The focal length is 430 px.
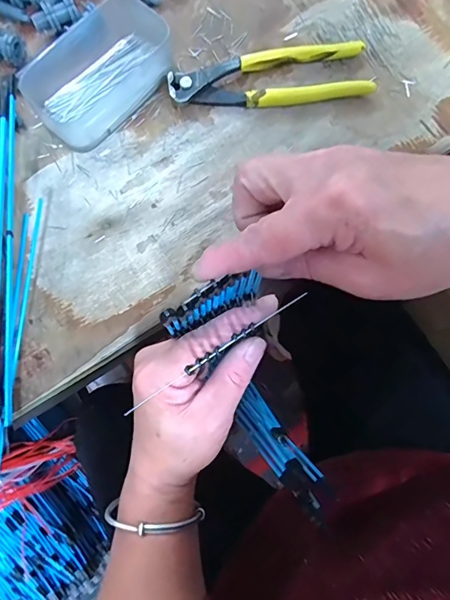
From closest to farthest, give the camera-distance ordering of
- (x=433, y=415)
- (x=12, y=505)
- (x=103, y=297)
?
(x=103, y=297)
(x=433, y=415)
(x=12, y=505)

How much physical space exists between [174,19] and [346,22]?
0.152m

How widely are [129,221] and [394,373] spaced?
30.2cm

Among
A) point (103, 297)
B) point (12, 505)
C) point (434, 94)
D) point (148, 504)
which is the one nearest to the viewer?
point (148, 504)

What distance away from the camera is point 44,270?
0.326m

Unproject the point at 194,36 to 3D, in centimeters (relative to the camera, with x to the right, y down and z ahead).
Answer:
(-2.7, -22.9, 37.6)

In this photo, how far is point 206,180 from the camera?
0.345 metres

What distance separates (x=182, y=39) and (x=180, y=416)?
0.321 meters

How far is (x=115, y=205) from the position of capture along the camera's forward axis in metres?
0.340

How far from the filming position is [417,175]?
165mm

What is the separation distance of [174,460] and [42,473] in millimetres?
554

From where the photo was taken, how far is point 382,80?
36.4 cm

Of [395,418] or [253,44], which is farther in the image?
[395,418]

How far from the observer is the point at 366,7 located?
0.386 metres

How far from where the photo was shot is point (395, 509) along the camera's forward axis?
0.249 m

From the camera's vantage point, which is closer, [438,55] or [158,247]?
[158,247]

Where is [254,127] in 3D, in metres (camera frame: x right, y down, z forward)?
(0.024, -0.140, 0.353)

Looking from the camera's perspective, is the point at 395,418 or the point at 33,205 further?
the point at 395,418

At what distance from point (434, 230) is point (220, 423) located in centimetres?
15.0

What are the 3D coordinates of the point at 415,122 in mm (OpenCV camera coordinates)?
(155, -145, 354)

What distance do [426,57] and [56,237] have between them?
34.1 cm

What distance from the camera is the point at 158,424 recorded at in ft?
0.777

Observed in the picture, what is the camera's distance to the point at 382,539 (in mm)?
220
